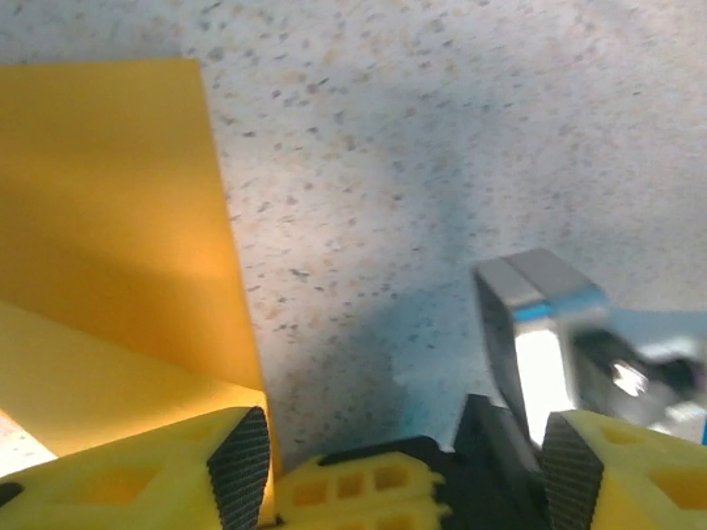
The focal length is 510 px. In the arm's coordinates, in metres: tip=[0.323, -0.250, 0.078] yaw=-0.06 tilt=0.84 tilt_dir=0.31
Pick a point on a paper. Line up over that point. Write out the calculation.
Paper: at (97, 234)
Spot straight below the gripper: (231, 338)
Offset right in the image ≈ -0.030 m
Offset up in the image ≈ 0.033 m
Image right, in the arm's axes = (cos(yaw), sin(yaw)) = (cos(-0.06), sin(-0.06)) = (0.998, -0.060)
Image up, in the arm's axes = (-sin(yaw), cos(yaw)) = (0.060, 0.998)
Move = offset right · image right + offset up · image up = -0.030 · (0.998, -0.060) + 0.033 · (0.060, 0.998) = (-0.028, 0.035) m
Goal = tip + move = (0.323, -0.250) + (-0.028, 0.035) = (0.295, -0.215) m
Length of the move = √((-0.028)² + 0.035²) = 0.045 m
Lined up before the move (within 0.02 m)? 0.045 ≥ 0.02, so no
